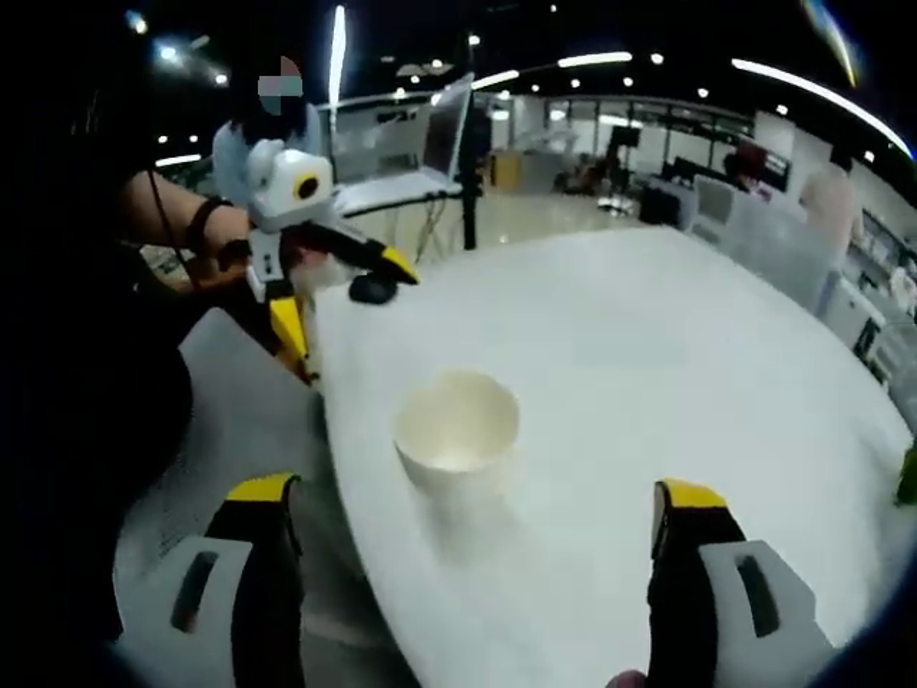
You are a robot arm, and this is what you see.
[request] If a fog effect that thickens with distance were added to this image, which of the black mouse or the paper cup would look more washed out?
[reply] the black mouse
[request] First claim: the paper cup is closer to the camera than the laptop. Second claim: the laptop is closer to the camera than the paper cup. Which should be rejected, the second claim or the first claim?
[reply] the second claim
